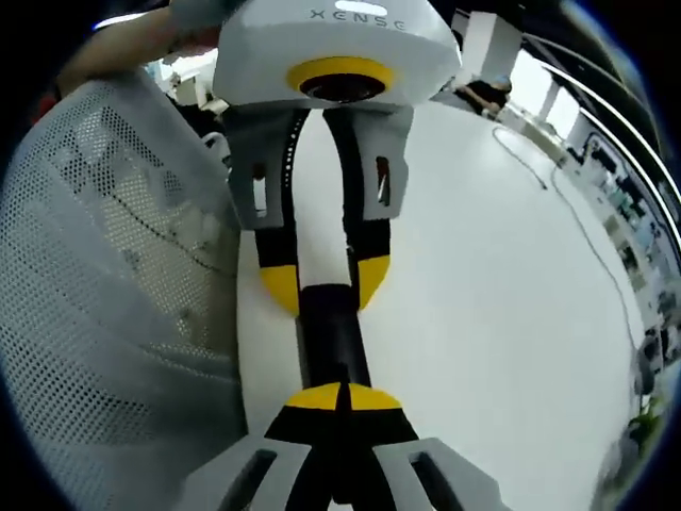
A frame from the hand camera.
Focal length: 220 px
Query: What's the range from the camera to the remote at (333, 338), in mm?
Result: About 136 mm.
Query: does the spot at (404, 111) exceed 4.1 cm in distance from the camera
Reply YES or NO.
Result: YES.
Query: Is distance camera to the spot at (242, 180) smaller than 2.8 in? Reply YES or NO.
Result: NO.
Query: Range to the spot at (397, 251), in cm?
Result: About 19.6 cm.
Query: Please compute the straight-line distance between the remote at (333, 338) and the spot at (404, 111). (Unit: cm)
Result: About 13.2 cm.
